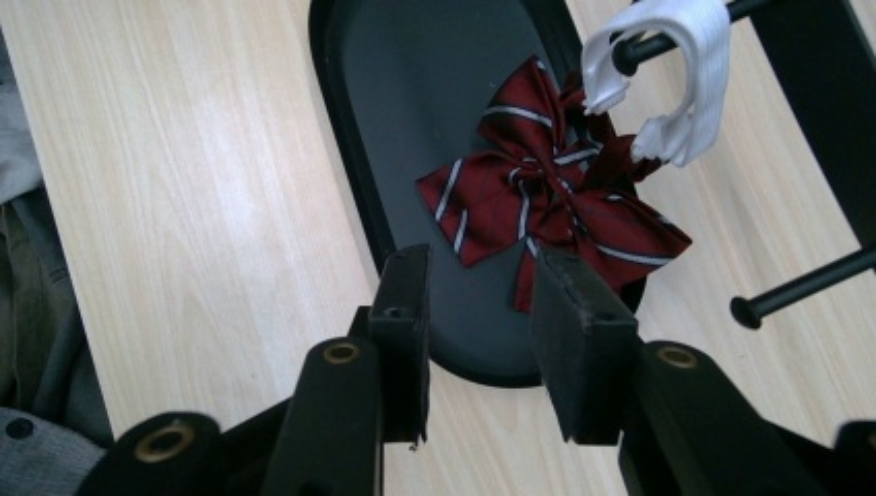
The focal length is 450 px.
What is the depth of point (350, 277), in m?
0.288
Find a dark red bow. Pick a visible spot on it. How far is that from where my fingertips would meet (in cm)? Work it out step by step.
Where the fingertips would meet: pixel (472, 274), depth ~ 11.2 cm
Dark red bow: pixel (527, 191), depth ~ 27.1 cm
Ahead = object depth - fingertip depth = 27.1 - 11.2 = 15.9 cm
Right of the fingertips ~ 4.6 cm
Down from the fingertips ~ -4.1 cm
Total distance = sqrt(ahead**2 + right**2 + down**2) = sqrt(15.9**2 + 4.6**2 + (-4.1)**2) = 17.1 cm
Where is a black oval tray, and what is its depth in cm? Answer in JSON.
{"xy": [414, 56], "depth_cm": 29.6}
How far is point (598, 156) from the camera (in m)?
0.220
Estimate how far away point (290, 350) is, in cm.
28.5
